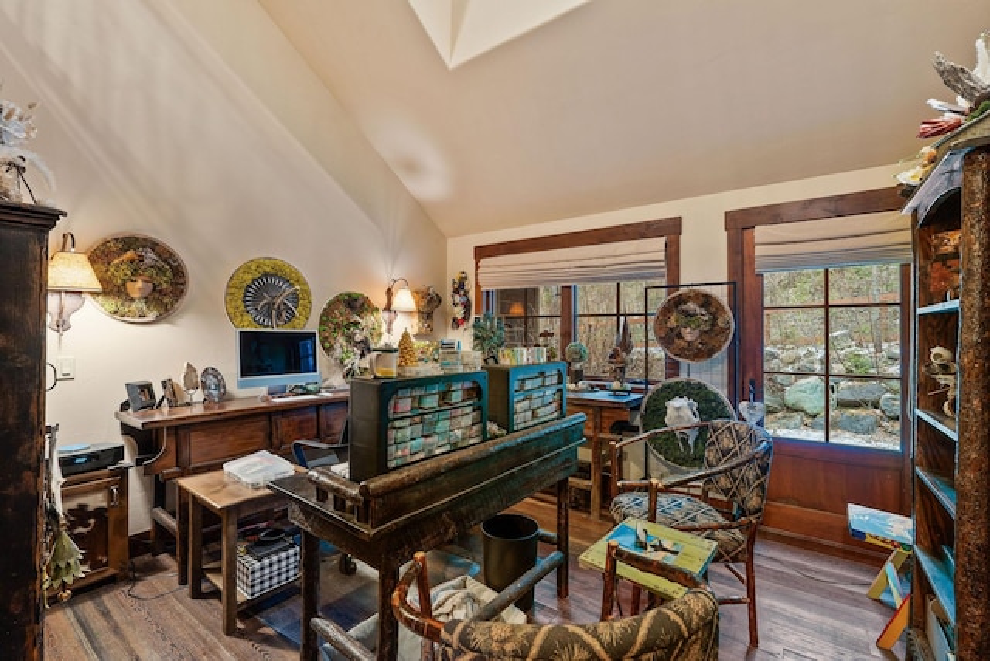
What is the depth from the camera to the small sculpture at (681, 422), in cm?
284.0
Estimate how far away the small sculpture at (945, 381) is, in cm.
150.8
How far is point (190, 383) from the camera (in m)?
2.799
